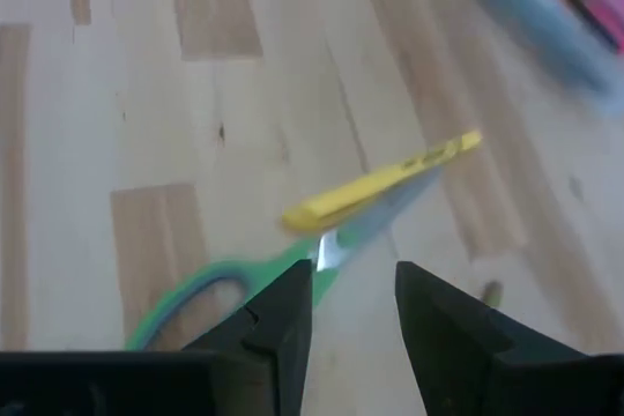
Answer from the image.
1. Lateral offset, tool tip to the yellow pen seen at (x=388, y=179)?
2.8 cm right.
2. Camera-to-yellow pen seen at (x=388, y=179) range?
20.9 cm.
